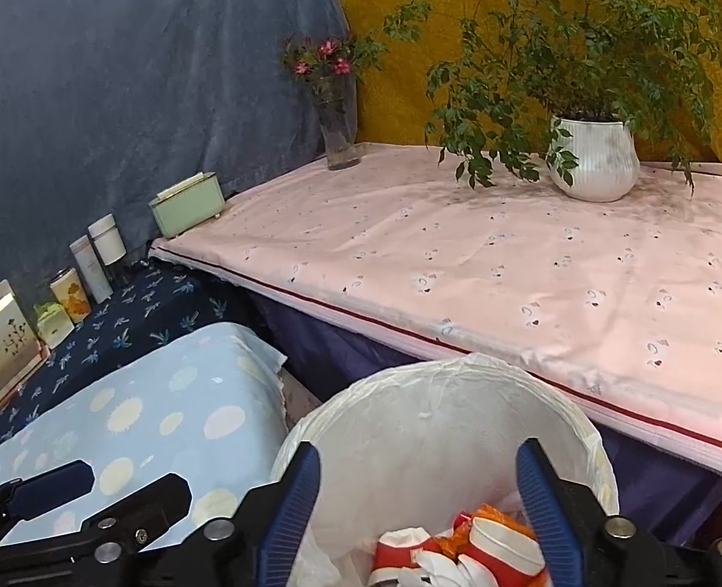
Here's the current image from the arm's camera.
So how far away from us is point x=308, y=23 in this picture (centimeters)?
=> 101.4
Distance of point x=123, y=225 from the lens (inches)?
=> 39.6
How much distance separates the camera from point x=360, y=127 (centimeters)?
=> 124.5
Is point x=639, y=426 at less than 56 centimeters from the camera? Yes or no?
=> Yes
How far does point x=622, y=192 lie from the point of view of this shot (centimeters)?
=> 53.7
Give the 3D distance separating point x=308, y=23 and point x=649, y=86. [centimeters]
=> 99.0
